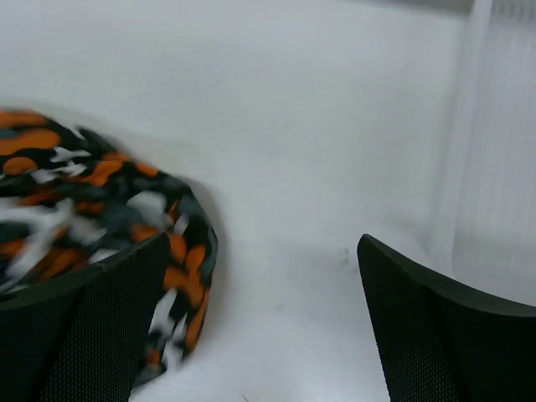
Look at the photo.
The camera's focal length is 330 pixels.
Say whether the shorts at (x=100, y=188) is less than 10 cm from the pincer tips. No
